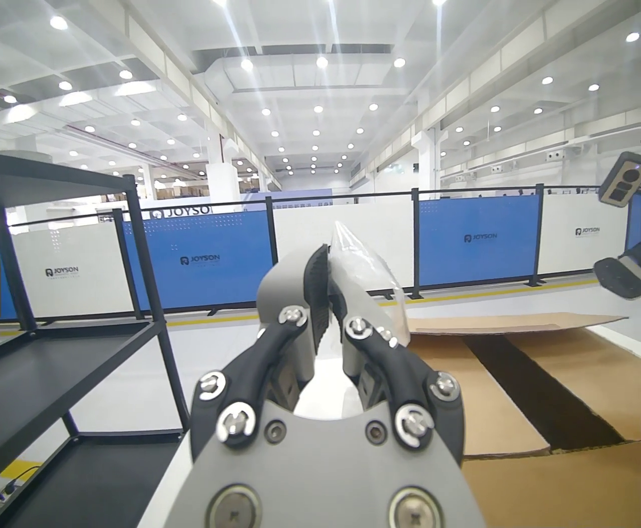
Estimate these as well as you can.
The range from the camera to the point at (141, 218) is 0.5 m.
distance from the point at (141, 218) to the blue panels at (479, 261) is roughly 2.9 m
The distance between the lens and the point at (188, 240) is 2.3 m.
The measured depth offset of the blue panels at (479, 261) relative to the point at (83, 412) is 1.4 m.
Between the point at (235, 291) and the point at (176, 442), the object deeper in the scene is the point at (235, 291).
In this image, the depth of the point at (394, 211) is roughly 2.4 m.
